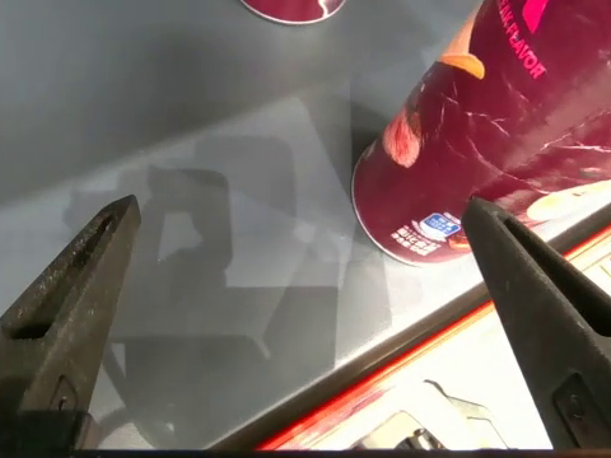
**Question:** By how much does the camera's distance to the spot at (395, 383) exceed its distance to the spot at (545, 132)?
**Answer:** 7.1 cm

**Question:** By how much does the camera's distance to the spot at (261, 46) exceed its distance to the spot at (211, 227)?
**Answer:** 3.0 cm

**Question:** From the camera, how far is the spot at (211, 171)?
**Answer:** 17.9 cm

